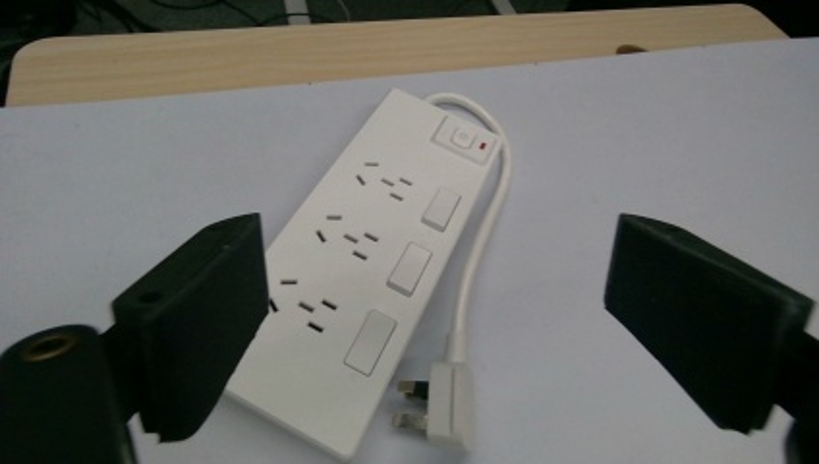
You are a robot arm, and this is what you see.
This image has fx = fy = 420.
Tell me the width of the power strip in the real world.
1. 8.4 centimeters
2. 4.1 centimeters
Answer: 1
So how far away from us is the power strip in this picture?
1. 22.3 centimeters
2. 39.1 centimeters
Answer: 1
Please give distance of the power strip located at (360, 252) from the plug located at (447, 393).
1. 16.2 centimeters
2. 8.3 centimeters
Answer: 2
